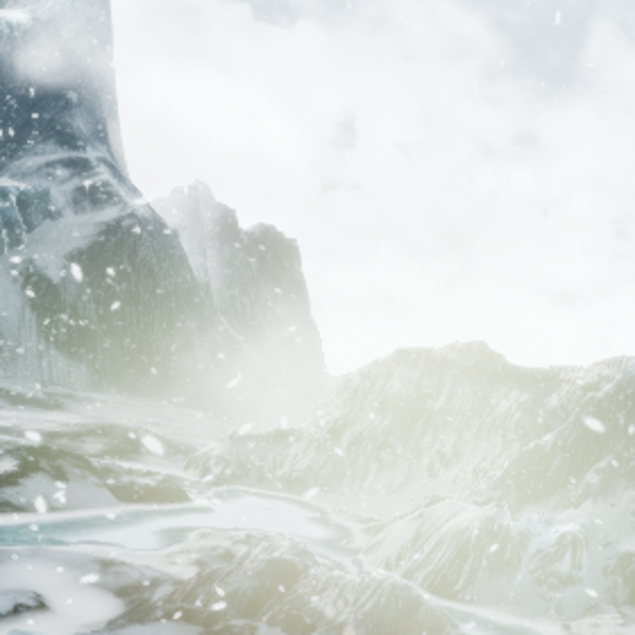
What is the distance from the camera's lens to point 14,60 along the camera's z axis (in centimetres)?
6012

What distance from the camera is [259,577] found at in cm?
799

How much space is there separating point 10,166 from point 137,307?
15.1 m

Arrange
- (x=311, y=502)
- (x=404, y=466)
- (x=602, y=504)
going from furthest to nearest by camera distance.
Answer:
(x=404, y=466) → (x=311, y=502) → (x=602, y=504)

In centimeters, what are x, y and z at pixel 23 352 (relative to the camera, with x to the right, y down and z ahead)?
(-1282, 176, 3569)

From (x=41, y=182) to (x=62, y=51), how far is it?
679 inches

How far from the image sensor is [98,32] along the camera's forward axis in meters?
66.5

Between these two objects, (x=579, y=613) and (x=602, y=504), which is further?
(x=602, y=504)

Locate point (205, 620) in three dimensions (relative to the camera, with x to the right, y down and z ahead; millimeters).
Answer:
(-1086, 3130, 7620)

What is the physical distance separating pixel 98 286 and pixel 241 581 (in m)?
35.0

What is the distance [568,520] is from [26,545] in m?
9.57

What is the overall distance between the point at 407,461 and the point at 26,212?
31.6 m

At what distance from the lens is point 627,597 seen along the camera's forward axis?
11.9 meters

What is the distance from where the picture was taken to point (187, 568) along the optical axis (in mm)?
10606

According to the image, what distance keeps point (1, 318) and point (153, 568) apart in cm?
2923

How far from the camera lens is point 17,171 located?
4898 centimetres

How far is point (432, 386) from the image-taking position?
21.8 metres

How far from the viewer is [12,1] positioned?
66.7 m

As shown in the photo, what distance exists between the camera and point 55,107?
56.0 meters

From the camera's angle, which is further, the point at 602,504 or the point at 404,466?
the point at 404,466

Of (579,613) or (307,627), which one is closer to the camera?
(307,627)

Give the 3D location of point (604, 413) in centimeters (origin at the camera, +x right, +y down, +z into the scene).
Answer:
(717, 243, 1700)

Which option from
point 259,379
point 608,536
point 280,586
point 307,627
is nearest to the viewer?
point 307,627
